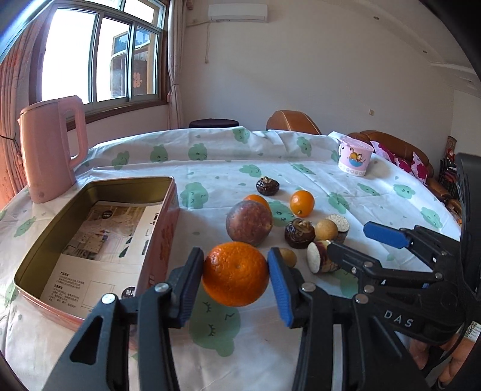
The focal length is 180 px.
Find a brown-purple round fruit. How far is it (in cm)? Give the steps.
Position in the image: (249, 220)
Edges: (226, 216), (272, 227)
Size in pixels = √((272 - 226)² + (227 - 216)²) = 47 px
Real size ≈ 4.7 cm
Depth = focal length · real size / size in pixels = 180 · 4.7 / 47 = 18.0 cm
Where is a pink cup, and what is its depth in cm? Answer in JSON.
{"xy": [354, 152], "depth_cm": 38.1}
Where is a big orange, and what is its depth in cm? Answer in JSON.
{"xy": [236, 272], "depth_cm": 10.4}
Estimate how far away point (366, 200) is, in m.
0.300
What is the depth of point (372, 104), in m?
1.902
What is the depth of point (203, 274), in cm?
11.1
